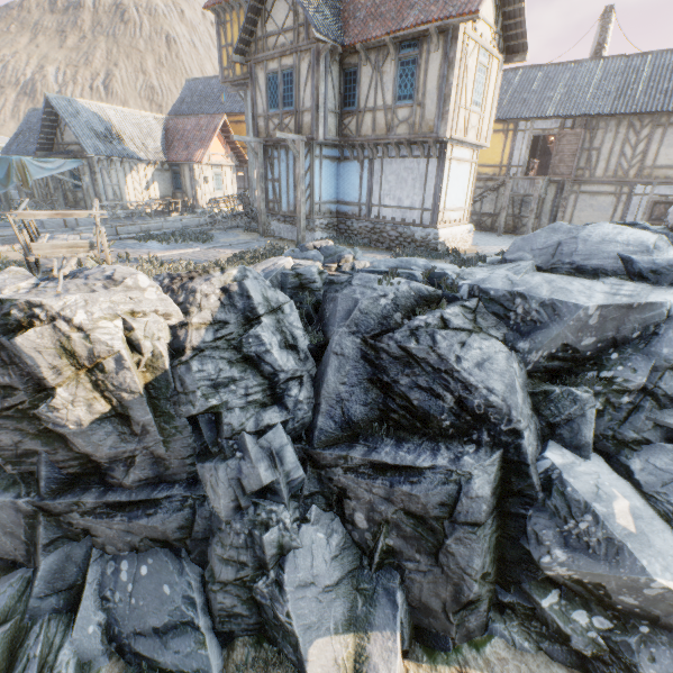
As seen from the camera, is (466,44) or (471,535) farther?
(466,44)

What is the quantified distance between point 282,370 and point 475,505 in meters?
5.16

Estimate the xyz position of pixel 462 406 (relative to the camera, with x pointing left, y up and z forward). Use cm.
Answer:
(-298, -164, 848)

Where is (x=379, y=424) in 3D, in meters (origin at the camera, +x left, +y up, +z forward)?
(-1.08, -2.19, 9.05)

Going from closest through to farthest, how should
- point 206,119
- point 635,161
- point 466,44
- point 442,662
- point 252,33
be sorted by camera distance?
point 442,662 < point 466,44 < point 252,33 < point 635,161 < point 206,119

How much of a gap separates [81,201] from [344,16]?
18.9 metres

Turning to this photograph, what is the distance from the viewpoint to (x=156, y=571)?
335 inches

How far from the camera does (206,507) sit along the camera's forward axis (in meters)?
8.32

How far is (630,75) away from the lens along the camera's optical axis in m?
17.0

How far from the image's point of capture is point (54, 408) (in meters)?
7.37

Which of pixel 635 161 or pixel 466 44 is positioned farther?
pixel 635 161

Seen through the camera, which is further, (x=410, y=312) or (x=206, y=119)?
(x=206, y=119)

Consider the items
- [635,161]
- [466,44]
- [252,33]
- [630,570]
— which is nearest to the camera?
[630,570]

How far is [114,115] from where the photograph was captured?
74.4ft

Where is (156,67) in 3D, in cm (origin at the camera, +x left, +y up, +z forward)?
(3938, 5897, 7837)

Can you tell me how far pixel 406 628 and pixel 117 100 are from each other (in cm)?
9506

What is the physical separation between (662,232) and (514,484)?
9398 millimetres

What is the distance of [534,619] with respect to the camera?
30.0 feet

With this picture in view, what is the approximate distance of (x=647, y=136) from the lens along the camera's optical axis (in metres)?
16.1

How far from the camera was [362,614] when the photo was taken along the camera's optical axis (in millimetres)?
8329

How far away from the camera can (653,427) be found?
389 inches

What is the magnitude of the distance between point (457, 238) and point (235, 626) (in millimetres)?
14189

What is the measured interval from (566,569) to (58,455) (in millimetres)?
11692
